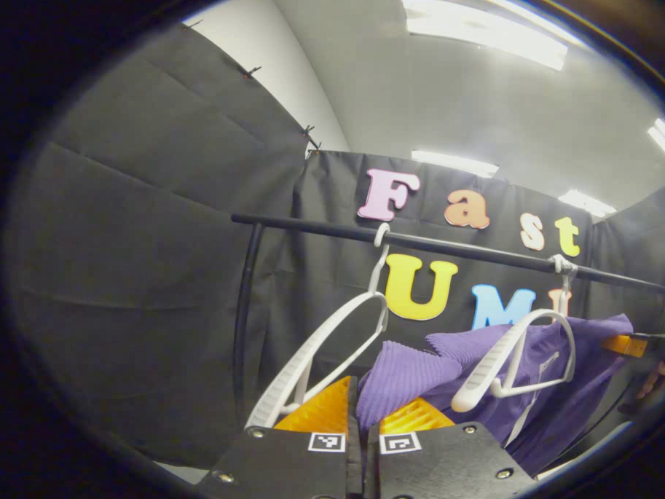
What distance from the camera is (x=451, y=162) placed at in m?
2.698

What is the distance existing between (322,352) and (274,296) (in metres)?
0.332

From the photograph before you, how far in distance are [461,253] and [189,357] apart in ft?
2.756

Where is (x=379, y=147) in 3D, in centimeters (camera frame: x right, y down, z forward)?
(62.7, -166.0, 298.3)

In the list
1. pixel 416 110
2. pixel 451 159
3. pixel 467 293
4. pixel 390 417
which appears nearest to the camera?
pixel 390 417

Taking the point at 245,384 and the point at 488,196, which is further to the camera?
the point at 488,196

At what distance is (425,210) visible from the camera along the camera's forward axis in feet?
3.427

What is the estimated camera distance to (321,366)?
81.2 centimetres

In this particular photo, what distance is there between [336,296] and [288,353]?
0.339 m

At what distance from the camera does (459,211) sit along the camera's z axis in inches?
39.98

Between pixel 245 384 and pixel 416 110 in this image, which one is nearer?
pixel 245 384

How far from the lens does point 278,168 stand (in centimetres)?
105.4

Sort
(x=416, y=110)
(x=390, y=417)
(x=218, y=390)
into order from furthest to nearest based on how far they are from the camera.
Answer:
1. (x=416, y=110)
2. (x=218, y=390)
3. (x=390, y=417)

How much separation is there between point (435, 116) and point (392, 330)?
2.601m

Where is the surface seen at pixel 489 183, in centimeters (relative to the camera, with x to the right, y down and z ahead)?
(86.3, -43.2, 104.2)

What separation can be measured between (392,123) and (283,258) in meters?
2.477

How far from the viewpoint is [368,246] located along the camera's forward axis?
0.978 metres

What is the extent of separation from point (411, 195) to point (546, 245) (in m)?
0.808

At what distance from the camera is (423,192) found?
42.46 inches

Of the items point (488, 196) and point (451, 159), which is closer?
point (488, 196)

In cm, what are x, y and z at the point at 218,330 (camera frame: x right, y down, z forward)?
(-42.5, 32.6, 73.1)

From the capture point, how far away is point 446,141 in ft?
7.933

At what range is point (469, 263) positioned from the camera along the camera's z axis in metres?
0.896
